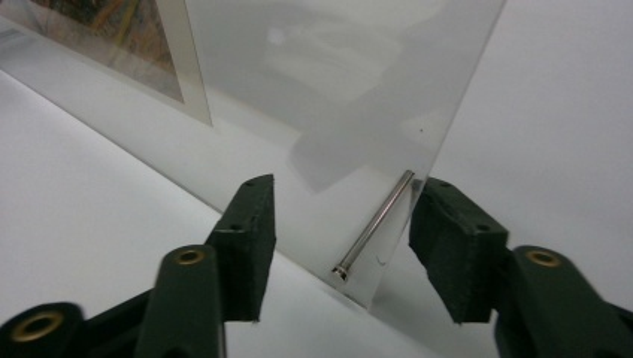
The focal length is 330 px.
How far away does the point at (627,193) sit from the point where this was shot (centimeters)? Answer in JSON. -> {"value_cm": 14.5}
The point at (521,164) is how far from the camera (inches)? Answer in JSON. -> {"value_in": 6.2}
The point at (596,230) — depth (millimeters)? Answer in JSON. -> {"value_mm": 136}
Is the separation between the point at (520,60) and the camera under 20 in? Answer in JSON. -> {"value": true}
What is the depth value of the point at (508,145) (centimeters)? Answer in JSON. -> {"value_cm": 16.4}
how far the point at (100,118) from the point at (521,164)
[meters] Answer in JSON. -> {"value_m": 0.238}
